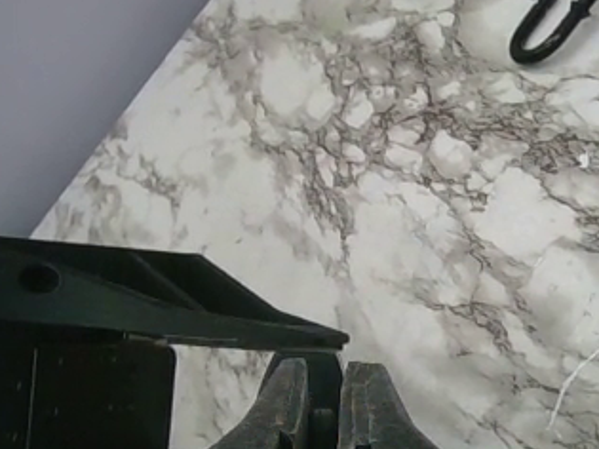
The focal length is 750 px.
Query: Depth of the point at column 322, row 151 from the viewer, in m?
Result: 0.504
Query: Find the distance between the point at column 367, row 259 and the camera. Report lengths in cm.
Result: 42.8
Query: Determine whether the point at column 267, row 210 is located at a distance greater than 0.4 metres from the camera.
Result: Yes
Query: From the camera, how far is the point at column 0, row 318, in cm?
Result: 19.5
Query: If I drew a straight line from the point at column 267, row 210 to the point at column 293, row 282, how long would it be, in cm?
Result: 7.1
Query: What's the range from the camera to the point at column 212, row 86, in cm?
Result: 64.5
